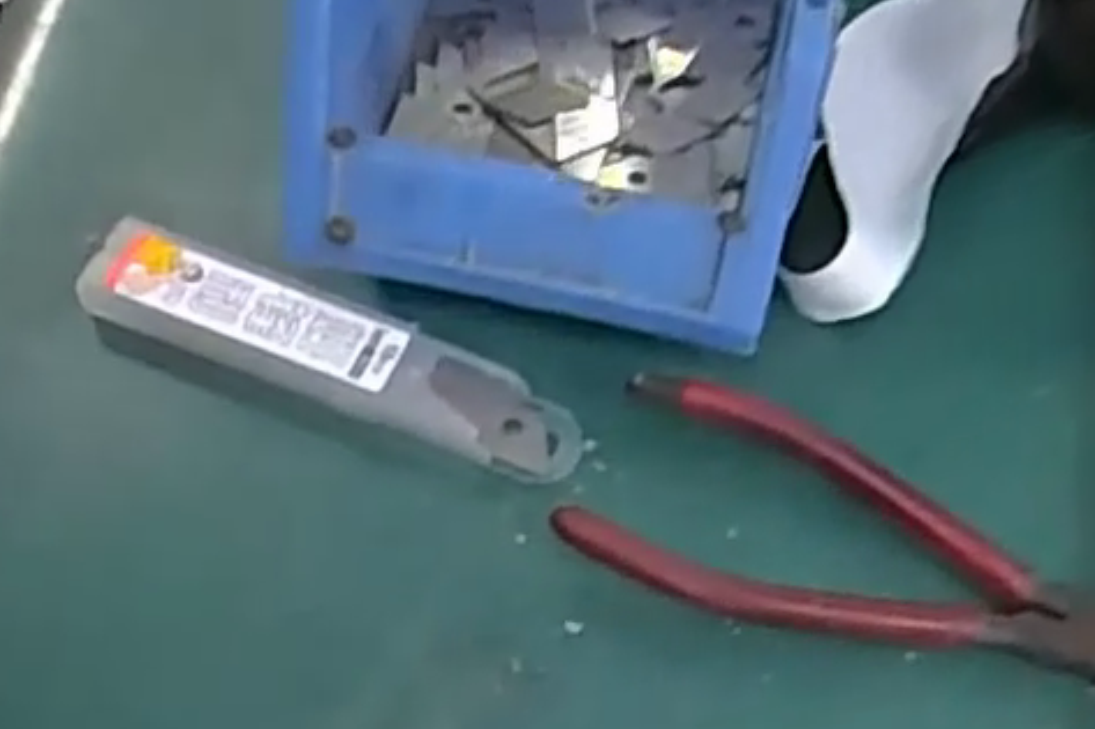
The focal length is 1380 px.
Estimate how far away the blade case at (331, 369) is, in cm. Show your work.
Opposite edges: (86, 261), (585, 448)
Actual span: about 13.2 cm
Apparent span = sqrt((585 - 86)^2 + (448 - 261)^2) = 533 px
Distance from the camera = focal length * actual span / apparent span = 1380 * 13.2 / 533 = 34.2 cm
